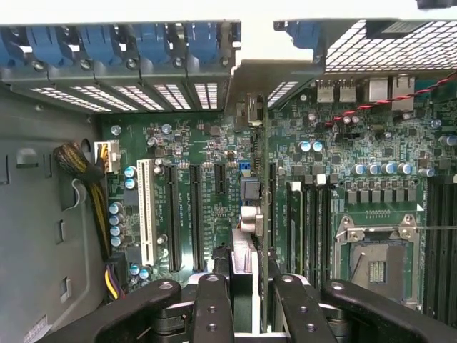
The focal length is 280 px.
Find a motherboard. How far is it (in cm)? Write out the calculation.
Pixel: (350, 176)
Edge pixels: (108, 198), (427, 197)
Apparent size = √((427 − 108)² + (198 − 197)²) = 319 px
Real size ≈ 27.7 cm
Depth = focal length × real size ÷ apparent size = 280 × 27.7 ÷ 319 = 24.3 cm
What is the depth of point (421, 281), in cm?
25.1
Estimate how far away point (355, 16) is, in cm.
8.4
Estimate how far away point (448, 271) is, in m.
0.250
